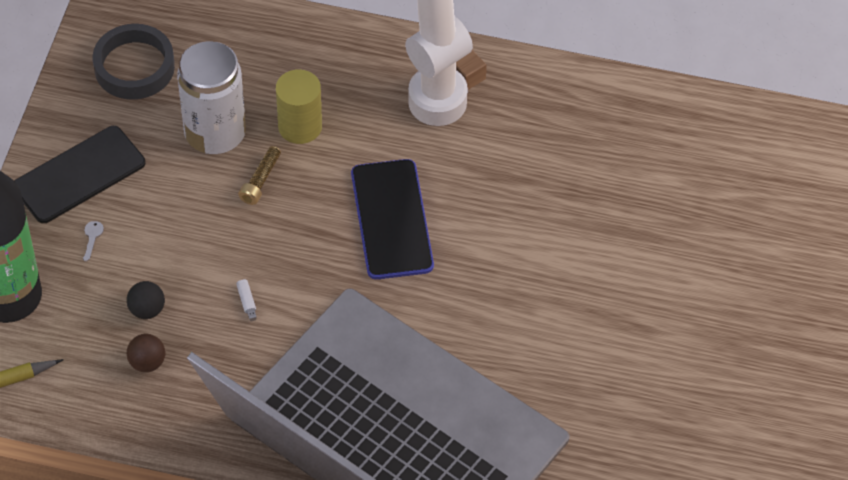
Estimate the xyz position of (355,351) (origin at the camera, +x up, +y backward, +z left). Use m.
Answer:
(-0.123, -2.791, 0.076)

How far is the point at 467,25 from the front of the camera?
4006 mm

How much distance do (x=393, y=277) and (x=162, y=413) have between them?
1.008ft

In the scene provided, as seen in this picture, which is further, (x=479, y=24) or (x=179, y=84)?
(x=479, y=24)

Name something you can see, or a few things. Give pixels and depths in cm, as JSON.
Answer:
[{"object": "ball", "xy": [145, 300], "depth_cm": 279.3}, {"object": "laptop", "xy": [385, 406], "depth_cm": 275.1}]

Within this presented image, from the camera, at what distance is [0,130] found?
3.883 m

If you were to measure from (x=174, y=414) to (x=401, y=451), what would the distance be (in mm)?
254

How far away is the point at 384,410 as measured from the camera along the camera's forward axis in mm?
2750

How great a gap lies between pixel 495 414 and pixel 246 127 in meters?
0.487

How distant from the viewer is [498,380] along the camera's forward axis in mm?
2786

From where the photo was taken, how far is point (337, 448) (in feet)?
8.930

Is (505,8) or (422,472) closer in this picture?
(422,472)

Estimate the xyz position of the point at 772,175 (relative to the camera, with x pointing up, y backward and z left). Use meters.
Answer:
(0.075, -2.942, -0.406)

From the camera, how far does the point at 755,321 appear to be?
2.831 meters

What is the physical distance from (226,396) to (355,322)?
0.240 meters

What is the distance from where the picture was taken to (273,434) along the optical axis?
8.639 feet

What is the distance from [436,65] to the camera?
287.5 cm

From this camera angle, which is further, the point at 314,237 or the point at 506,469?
the point at 314,237
